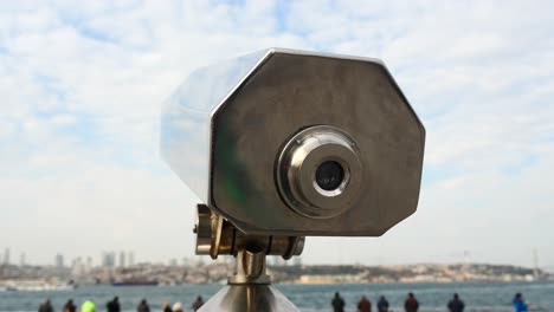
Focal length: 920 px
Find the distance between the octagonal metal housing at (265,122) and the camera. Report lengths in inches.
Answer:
31.7 in.
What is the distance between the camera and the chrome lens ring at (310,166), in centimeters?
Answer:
I'd say 79.1 cm.
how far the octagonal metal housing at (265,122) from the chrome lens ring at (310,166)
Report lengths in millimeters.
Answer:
56 mm
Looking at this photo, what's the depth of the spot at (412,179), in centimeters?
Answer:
86.1 cm.
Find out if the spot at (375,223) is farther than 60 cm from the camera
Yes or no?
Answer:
Yes
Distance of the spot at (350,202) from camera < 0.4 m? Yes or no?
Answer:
No
